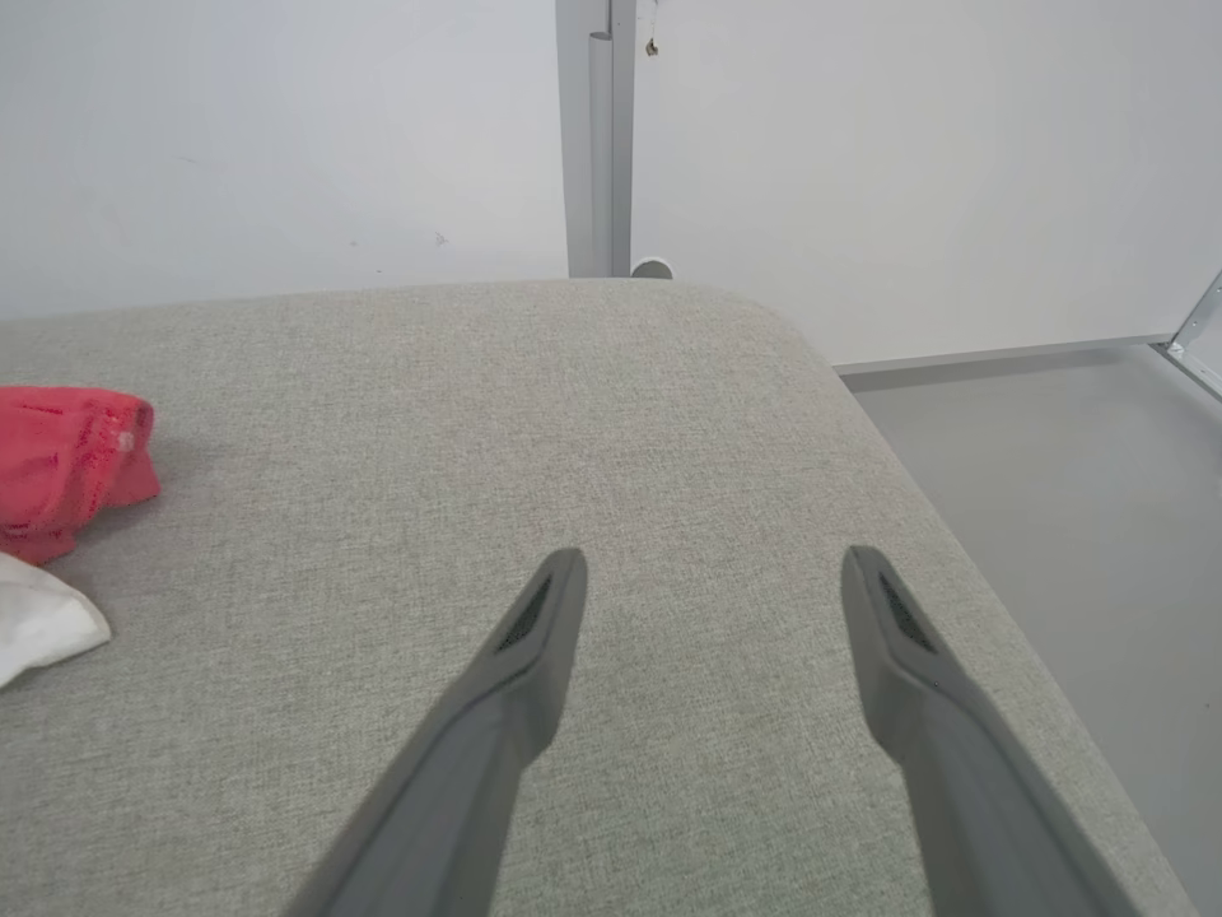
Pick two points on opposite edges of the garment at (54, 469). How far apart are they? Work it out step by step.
True size ≈ 5.9 cm
Edges: (35, 563), (72, 389)
Size in the image = √((72 - 35)² + (563 - 389)²) = 178 px
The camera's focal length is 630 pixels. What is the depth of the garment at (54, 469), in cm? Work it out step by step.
Distance = focal length · true size / size in the image = 630 · 5.9 / 178 = 20.9 cm
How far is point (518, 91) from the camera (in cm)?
44.3
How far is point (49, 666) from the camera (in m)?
0.18
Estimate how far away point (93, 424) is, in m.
0.20
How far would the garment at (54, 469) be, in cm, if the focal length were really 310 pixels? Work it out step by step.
Distance = focal length · true size / size in the image = 310 · 5.9 / 178 = 10.3 cm
